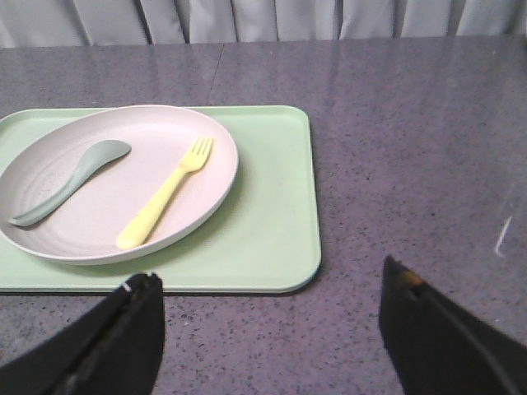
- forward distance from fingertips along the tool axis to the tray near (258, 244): 210 millimetres
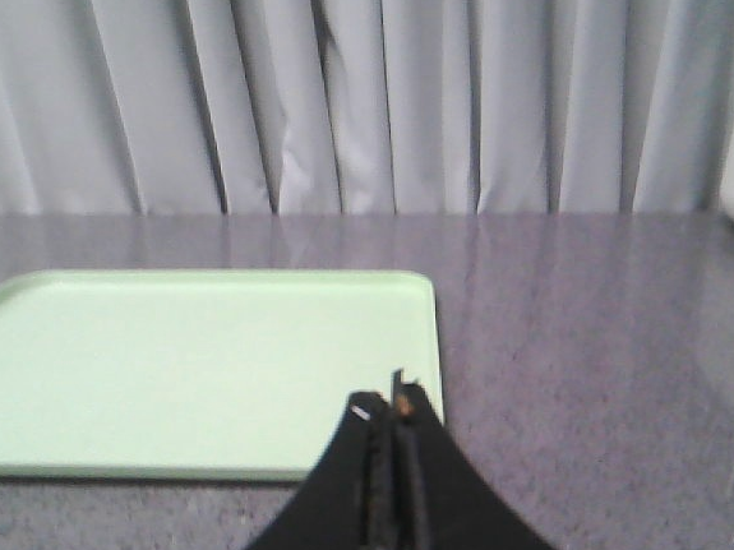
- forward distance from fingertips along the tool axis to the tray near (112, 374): 279 millimetres
